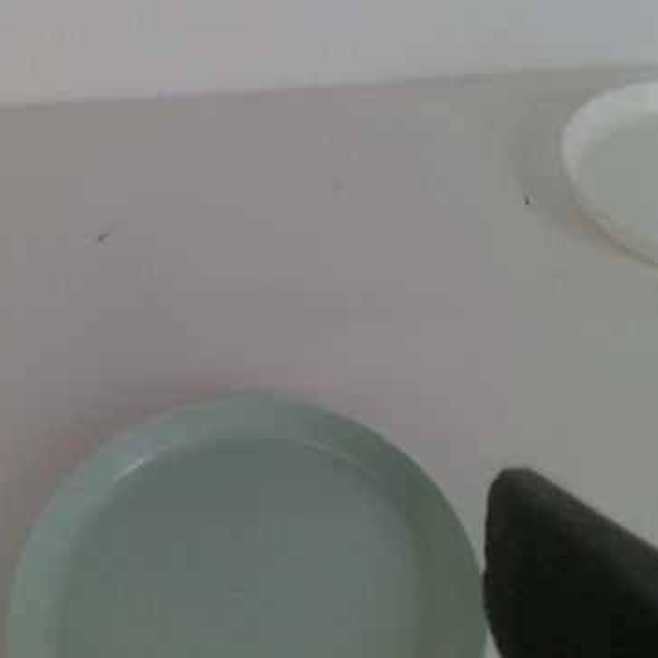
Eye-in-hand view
How far forward is the mint green bowl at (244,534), measured from the fingertips along where the gripper points? Use a full sentence.
Projected onto the approach axis, the distance from the fingertips to the mint green bowl comes to 0.205 m.
Could you work out how far sideways the hand needs to shift to line up with the mint green bowl? Use a full sentence.
Seen from the wrist camera, the mint green bowl is offset from the fingertips by 0.009 m to the right.
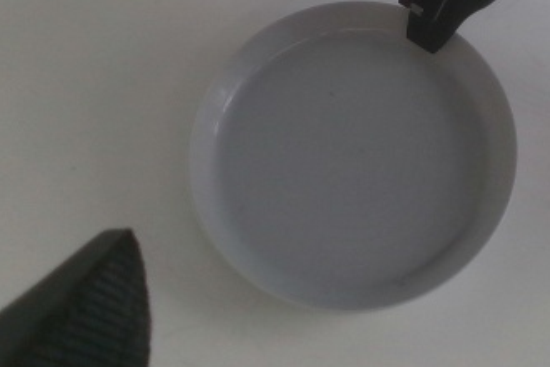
How far forward is the bowl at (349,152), measured from the fingertips along where the gripper points? Use a full sentence.
Projected onto the approach axis, the distance from the fingertips to the bowl comes to 0.325 m.
Could you work out how far sideways the hand needs to shift to line up with the bowl? Use a full sentence.
Seen from the wrist camera, the bowl is offset from the fingertips by 0.008 m to the left.
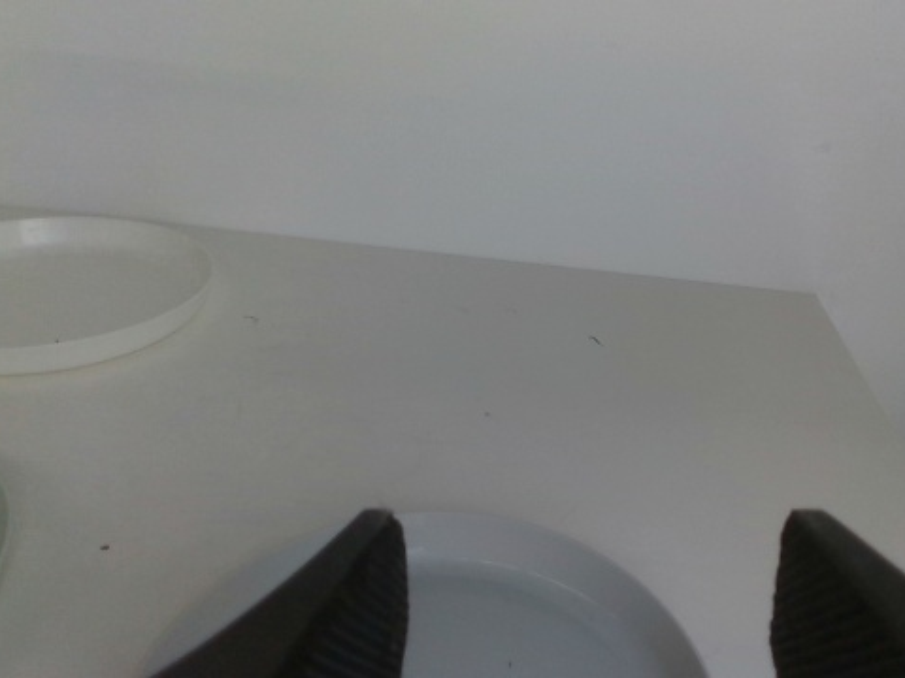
How far forward is the grey-blue bowl at (513,603), measured from the fingertips along where the gripper points? Use a full sentence.
Projected onto the approach axis, the distance from the fingertips to the grey-blue bowl at (513,603) comes to 0.176 m.
Could you work out how far sideways the hand needs to shift to line up with the grey-blue bowl at (513,603)? Use a full sentence.
Seen from the wrist camera, the grey-blue bowl at (513,603) is offset from the fingertips by 0.023 m to the left.
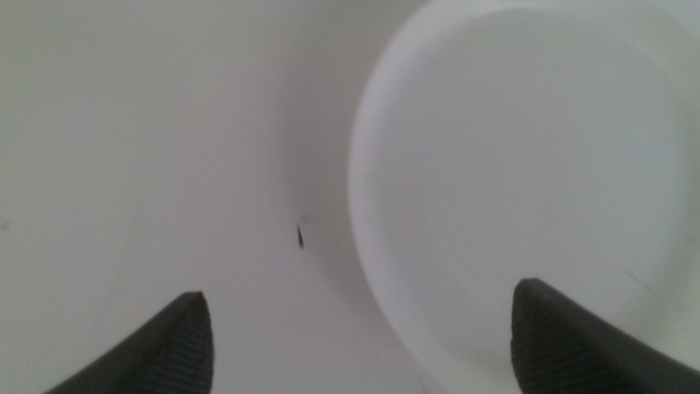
How far forward is the white bowl at (525,174), measured from the fingertips along where the gripper points? Use a full sentence.
Projected onto the approach axis, the distance from the fingertips to the white bowl at (525,174) comes to 0.120 m.
Could you work out how far sideways the hand needs to shift to line up with the white bowl at (525,174)? Use a full sentence.
Seen from the wrist camera, the white bowl at (525,174) is offset from the fingertips by 0.078 m to the right.
